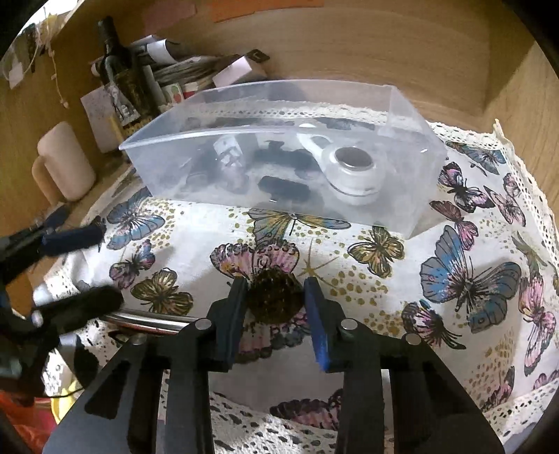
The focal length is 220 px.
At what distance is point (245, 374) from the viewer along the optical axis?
0.311 ft

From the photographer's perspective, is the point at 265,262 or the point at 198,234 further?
the point at 198,234

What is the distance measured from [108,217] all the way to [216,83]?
0.270 metres

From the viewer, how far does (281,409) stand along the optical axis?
80 millimetres

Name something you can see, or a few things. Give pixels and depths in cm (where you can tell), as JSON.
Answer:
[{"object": "clear plastic box", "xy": [402, 116]}, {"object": "butterfly cloth", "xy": [465, 279]}, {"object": "dark bottle", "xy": [122, 77], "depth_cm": 20.2}, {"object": "metal bar", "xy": [150, 320], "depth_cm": 11.1}]

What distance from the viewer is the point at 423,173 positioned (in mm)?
98

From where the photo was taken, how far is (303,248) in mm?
144

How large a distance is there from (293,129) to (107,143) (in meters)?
0.457

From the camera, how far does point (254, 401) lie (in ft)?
0.275

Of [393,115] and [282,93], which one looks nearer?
[393,115]

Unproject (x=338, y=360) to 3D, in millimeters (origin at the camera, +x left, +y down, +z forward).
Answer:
(-22, 44, 62)

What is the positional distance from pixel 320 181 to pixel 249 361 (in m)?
0.115

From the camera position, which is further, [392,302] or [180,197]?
[180,197]

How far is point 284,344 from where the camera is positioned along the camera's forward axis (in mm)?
105

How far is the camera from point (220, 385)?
0.091 m

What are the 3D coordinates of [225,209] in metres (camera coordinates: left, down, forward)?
(0.041, -0.019, 0.177)

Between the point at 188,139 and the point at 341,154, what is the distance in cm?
10.1

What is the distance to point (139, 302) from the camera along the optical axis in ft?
0.426
